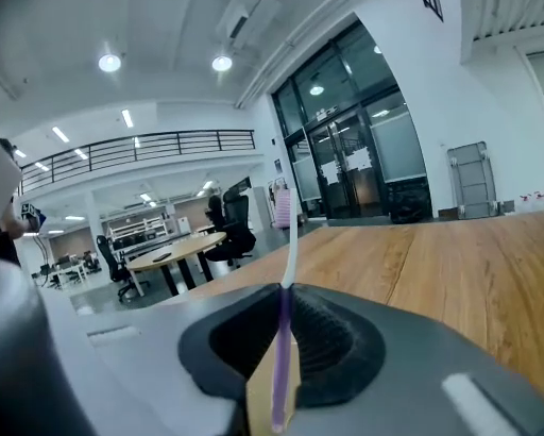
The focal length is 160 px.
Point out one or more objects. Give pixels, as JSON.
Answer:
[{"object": "toothbrush", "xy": [288, 260]}]

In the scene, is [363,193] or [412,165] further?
[363,193]

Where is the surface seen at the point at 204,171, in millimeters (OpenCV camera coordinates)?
(-1947, -1297, 4315)

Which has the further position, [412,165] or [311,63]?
[311,63]

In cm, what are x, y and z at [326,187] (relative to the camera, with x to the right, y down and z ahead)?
(138.6, -76.8, 383.4)

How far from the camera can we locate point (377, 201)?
2.837 m

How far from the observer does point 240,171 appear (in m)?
5.399

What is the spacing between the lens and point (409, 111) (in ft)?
5.486

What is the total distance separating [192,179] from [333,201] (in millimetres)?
4127

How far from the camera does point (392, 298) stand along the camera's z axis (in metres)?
0.206

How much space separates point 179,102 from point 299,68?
3670mm

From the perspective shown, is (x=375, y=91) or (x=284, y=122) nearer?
(x=375, y=91)

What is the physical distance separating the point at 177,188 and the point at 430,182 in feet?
21.391

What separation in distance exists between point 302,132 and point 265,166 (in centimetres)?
169.0

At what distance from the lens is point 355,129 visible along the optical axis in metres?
2.795

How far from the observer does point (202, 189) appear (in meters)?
5.497

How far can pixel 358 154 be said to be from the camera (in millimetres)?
2912

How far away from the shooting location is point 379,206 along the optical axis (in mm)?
2823
